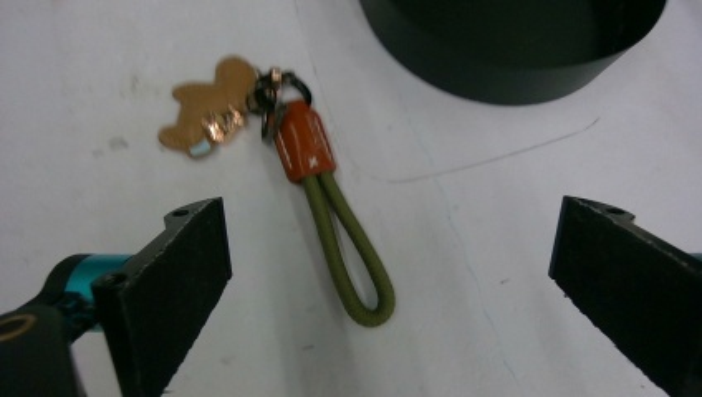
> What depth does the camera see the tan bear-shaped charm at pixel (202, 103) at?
17.4 cm
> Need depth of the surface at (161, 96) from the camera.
17.5 cm
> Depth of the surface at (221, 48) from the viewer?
18.5 cm
